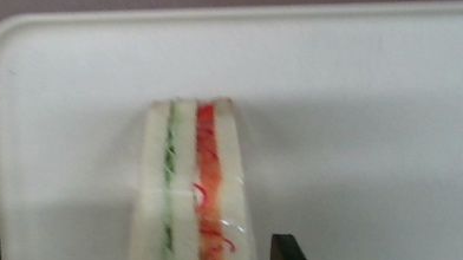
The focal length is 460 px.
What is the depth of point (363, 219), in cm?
27.5
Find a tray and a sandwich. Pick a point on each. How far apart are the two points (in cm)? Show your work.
Tray: at (382, 111), depth ≈ 26.8 cm
Sandwich: at (187, 229), depth ≈ 17.7 cm
Offset across the image ≈ 12.5 cm
Depth offset = 26.8 − 17.7 = 9.1 cm
Distance = √(offset across the image² + depth offset²) = √(12.5² + 9.1²) = 15.5 cm
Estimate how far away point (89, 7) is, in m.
0.263
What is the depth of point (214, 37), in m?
0.262
